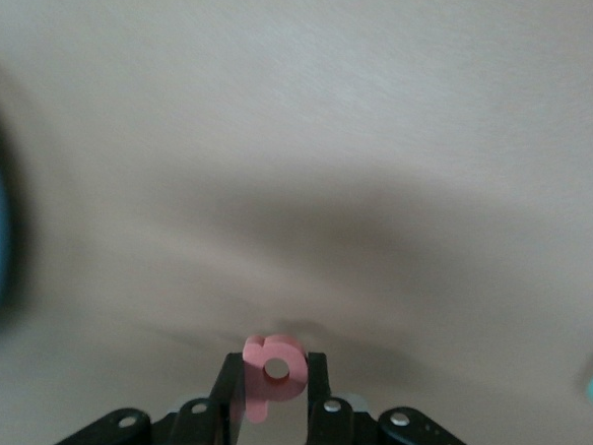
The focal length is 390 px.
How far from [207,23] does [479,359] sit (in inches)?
7.72

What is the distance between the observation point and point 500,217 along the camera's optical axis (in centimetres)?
17.1

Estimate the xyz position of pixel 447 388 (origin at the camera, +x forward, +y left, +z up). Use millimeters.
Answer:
(190, -74, -81)

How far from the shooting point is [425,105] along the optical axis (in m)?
0.165

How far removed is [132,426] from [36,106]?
155 millimetres

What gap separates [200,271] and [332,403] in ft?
0.326

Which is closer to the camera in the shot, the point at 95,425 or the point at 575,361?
the point at 95,425

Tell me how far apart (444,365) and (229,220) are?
124 mm

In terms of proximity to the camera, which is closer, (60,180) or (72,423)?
(60,180)

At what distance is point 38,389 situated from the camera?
217mm

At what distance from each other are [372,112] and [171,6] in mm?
97

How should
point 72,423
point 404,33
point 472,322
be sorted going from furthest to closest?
1. point 72,423
2. point 472,322
3. point 404,33

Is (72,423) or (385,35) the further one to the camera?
(72,423)

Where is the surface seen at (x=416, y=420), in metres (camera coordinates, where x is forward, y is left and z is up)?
(0.107, -0.033, -0.055)

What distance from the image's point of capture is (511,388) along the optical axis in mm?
186

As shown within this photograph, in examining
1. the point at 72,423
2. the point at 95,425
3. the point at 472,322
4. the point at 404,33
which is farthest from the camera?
the point at 72,423

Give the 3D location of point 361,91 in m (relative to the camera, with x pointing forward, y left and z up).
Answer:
(0.167, -0.028, 0.055)

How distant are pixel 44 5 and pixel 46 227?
10.1cm

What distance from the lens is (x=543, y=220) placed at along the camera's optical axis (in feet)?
0.554

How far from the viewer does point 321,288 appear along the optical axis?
18.7cm

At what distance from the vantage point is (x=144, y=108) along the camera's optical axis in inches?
7.03

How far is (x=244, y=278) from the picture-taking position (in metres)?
0.190

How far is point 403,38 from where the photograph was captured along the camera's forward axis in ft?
0.526
